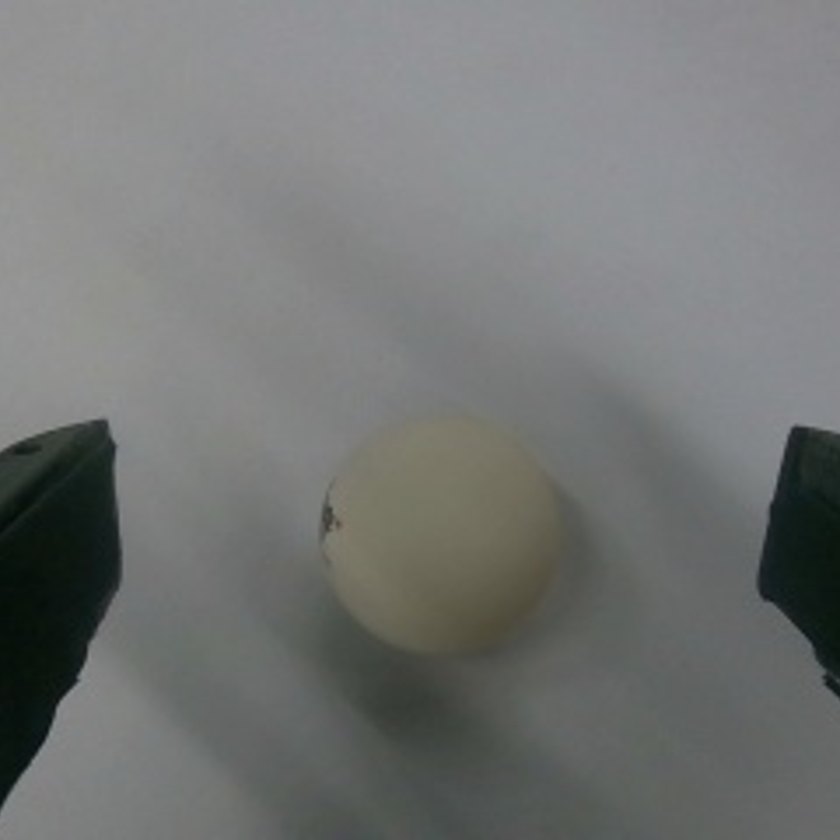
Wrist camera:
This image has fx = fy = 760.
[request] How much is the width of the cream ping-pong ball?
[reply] Best guess: 39 mm.
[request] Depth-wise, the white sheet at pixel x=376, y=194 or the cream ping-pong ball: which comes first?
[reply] the cream ping-pong ball
